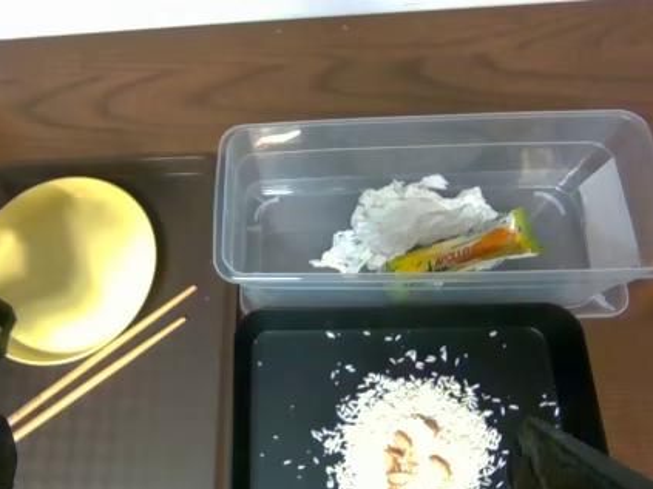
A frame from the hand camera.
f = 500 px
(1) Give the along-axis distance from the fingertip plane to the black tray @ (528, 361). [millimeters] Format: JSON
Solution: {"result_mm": 273}
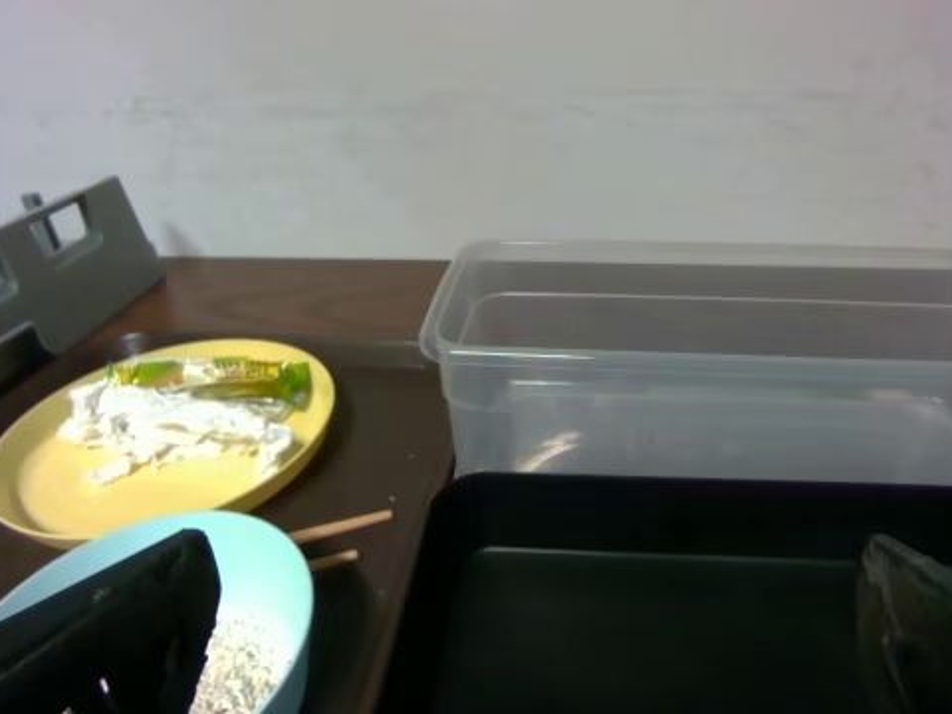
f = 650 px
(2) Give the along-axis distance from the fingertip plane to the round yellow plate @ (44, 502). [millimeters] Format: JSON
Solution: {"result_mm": 203}
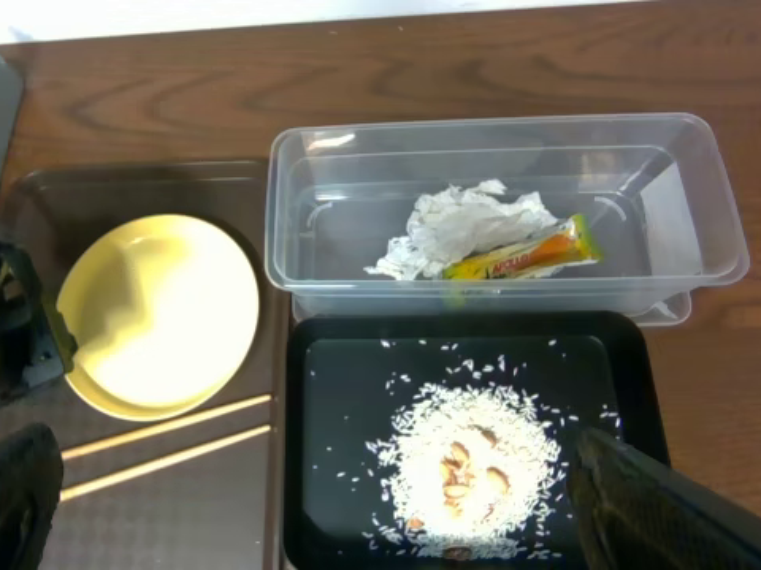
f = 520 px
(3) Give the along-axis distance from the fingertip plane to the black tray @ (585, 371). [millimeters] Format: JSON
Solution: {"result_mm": 273}
